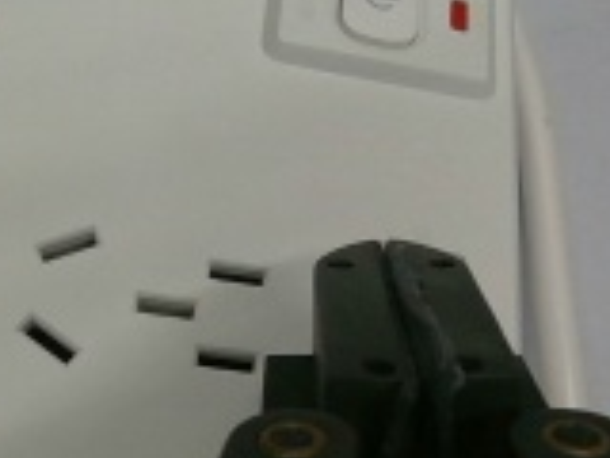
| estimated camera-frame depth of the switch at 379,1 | 138 mm |
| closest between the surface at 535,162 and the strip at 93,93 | The strip at 93,93 |
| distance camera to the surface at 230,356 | 111 mm |
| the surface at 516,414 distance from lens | 76 mm |
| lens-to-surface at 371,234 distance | 123 mm |
